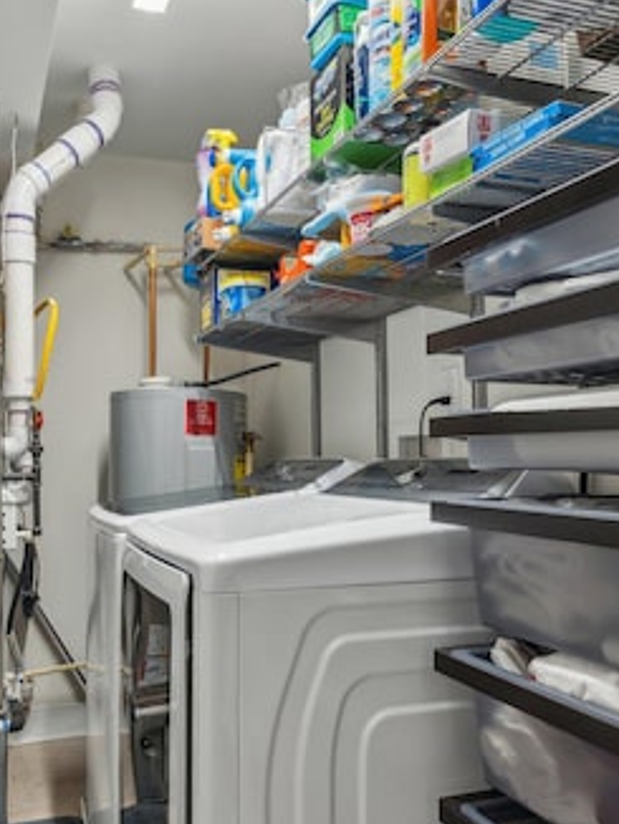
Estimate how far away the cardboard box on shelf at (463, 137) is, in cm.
128.2
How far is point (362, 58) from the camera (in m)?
1.595
